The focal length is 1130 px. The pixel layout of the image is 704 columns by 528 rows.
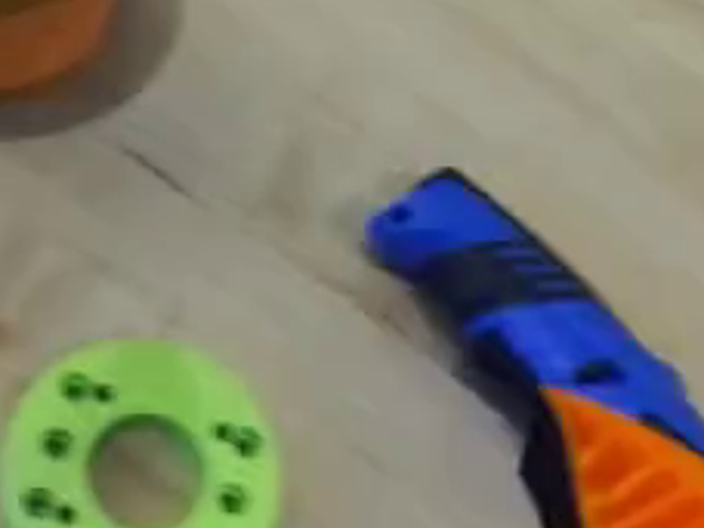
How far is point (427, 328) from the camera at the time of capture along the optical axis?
418 millimetres

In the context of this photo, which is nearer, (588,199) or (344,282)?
(344,282)

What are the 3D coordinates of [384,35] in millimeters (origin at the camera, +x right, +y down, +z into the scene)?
(12, -90, 459)

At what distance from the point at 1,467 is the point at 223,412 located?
7.3cm

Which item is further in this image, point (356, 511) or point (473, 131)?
point (473, 131)

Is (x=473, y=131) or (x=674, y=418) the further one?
(x=473, y=131)

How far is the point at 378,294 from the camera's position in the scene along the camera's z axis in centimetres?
41.6

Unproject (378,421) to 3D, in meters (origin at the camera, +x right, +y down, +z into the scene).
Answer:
(0.009, 0.056, 0.399)

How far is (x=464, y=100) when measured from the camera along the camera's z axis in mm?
460

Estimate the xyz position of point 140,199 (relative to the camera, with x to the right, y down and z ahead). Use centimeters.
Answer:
(-7.6, -2.3, 40.0)

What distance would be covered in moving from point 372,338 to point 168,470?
9.0 cm

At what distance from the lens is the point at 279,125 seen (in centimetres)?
42.9

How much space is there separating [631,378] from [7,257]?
0.21 m

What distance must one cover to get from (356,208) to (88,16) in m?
0.12

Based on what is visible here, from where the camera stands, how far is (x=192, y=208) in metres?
0.41

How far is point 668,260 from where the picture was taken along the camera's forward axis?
1.517 feet

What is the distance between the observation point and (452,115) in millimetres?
455

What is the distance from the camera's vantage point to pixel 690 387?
444 millimetres

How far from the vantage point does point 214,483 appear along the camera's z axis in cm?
35.1

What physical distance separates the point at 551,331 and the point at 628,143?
12.0 centimetres

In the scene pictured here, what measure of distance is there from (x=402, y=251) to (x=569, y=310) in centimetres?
6.0
